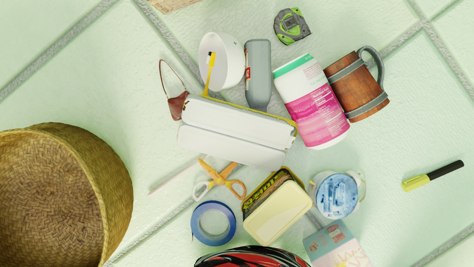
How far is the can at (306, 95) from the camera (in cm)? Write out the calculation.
Edge pixels: (291, 60), (334, 144)
Physical size: about 17.3 cm
Size in the image = sqrt((334 - 291)^2 + (144 - 60)^2) = 94 px
Focal length: about 340 px
Distance from the camera = focal length * physical size / size in the image = 340 * 17.3 / 94 = 62.6 cm
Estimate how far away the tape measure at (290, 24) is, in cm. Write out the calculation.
Edge pixels: (281, 9), (297, 40)
Physical size: about 6.4 cm
Size in the image = sqrt((297 - 281)^2 + (40 - 9)^2) = 35 px
Distance from the camera = focal length * physical size / size in the image = 340 * 6.4 / 35 = 62.2 cm
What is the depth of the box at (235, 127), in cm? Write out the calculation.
Edge pixels: (181, 114), (290, 146)
Physical size: about 20.9 cm
Size in the image = sqrt((290 - 181)^2 + (146 - 114)^2) = 114 px
Distance from the camera = focal length * physical size / size in the image = 340 * 20.9 / 114 = 62.3 cm
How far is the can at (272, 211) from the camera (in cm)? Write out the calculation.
Edge pixels: (246, 231), (301, 181)
Physical size: about 14.1 cm
Size in the image = sqrt((301 - 246)^2 + (231 - 181)^2) = 74 px
Distance from the camera = focal length * physical size / size in the image = 340 * 14.1 / 74 = 64.8 cm
